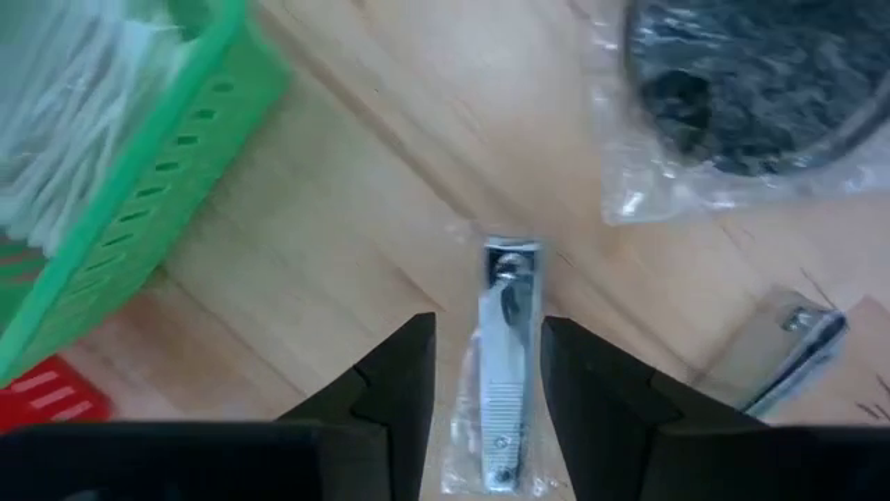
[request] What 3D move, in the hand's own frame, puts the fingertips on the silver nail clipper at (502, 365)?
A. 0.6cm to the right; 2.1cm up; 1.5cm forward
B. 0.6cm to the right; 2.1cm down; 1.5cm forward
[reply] B.
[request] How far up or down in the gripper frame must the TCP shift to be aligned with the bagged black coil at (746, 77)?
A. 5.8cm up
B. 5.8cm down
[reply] A.
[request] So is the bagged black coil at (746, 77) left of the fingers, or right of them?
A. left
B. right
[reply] B.
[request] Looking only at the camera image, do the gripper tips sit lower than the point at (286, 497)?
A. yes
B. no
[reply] B.
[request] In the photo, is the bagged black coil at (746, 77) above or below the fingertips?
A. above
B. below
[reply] A.
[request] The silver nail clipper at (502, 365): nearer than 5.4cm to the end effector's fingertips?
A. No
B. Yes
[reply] B.
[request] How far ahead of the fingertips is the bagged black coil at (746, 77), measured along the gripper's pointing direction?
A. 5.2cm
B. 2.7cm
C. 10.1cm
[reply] B.
